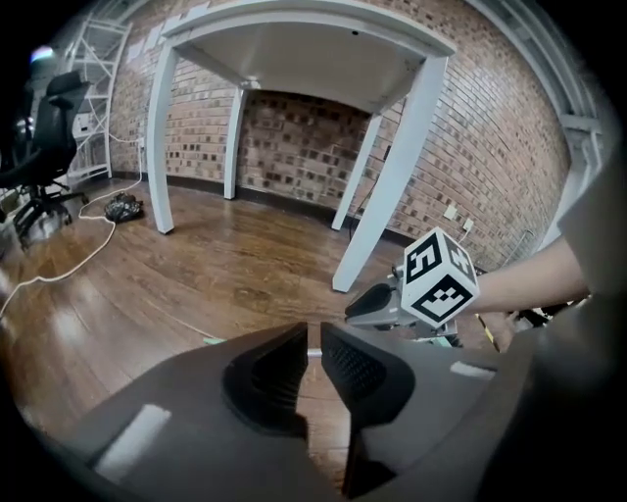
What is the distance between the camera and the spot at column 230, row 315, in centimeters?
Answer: 31.7 cm.
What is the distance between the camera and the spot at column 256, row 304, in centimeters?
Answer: 36.6 cm.
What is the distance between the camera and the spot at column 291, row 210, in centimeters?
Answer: 95.9 cm.
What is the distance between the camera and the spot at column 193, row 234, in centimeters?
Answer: 51.6 cm.
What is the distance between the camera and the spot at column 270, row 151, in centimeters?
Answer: 77.9 cm.
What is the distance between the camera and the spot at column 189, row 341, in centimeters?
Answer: 23.1 cm.
